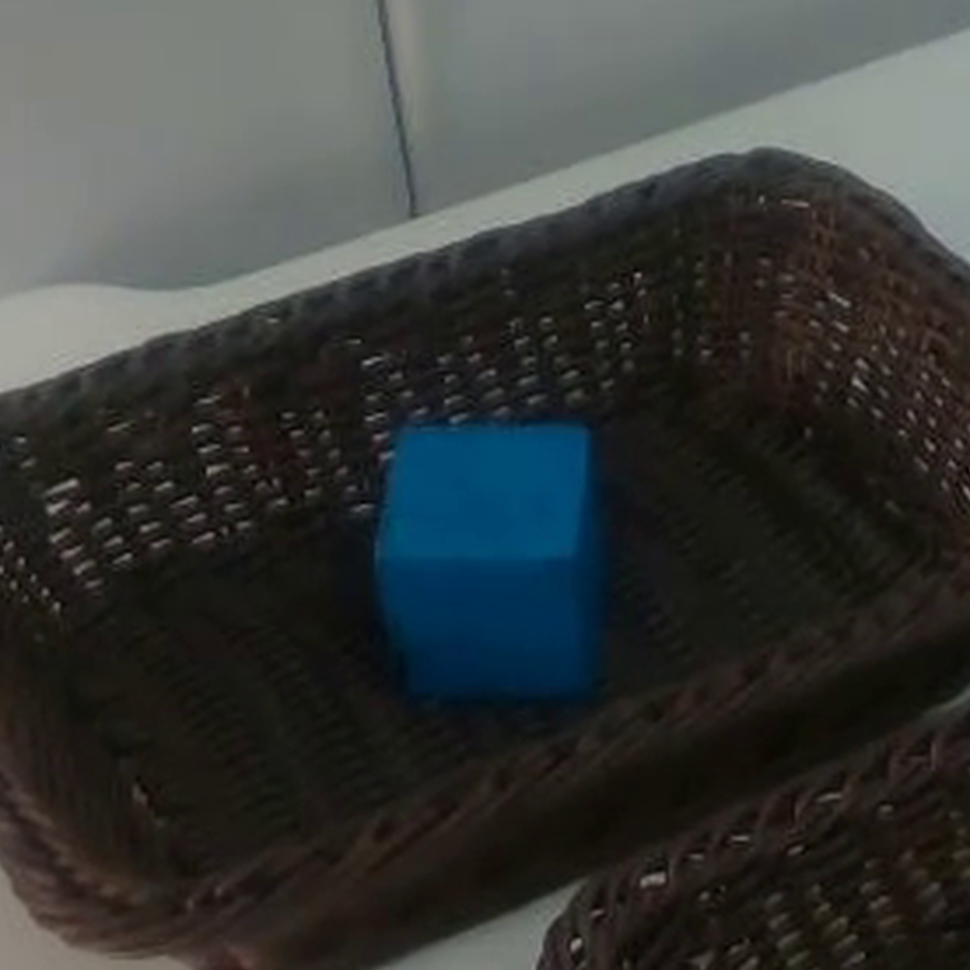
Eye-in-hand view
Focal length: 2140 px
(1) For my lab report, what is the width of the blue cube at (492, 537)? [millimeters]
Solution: 53 millimeters
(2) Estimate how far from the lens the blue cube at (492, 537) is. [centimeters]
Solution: 51.7 centimeters
